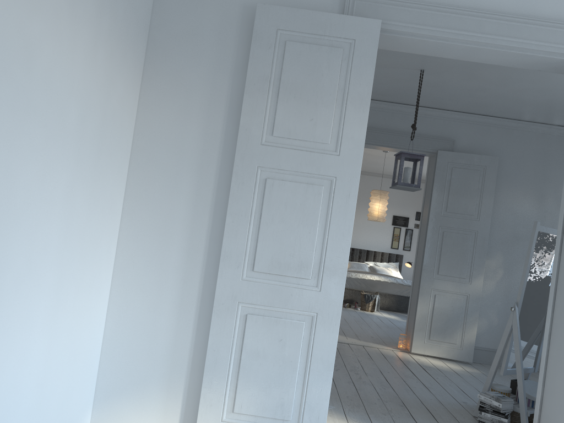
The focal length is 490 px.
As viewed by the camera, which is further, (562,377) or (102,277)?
(562,377)

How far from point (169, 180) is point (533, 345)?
2997mm

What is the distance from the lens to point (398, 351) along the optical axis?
5.62 metres

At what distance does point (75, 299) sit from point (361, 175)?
9.60 metres

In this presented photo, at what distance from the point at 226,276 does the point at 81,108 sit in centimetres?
107

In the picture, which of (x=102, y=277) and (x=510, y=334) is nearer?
(x=102, y=277)

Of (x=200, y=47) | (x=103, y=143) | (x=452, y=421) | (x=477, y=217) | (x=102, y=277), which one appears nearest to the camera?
(x=103, y=143)

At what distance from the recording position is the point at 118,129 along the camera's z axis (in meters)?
2.42

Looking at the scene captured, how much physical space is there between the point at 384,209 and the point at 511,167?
2877mm

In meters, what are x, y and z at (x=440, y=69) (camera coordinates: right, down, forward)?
(1.43, -1.36, 4.40)

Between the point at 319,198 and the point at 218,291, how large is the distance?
72 centimetres

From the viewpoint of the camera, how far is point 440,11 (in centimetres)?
263

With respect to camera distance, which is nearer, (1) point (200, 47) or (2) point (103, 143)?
(2) point (103, 143)

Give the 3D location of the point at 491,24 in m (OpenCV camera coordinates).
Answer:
(1.13, -1.06, 2.63)

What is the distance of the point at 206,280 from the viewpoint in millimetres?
2625

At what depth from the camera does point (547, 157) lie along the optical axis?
5.67 m

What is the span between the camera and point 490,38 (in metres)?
2.63

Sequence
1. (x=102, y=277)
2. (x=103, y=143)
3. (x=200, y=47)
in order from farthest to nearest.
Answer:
(x=200, y=47) → (x=102, y=277) → (x=103, y=143)

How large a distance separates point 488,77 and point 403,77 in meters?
0.76

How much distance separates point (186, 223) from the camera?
2635mm

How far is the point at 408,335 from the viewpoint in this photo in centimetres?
574

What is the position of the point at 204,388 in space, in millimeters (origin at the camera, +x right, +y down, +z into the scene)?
(-402, 873, 2537)

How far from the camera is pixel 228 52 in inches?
105
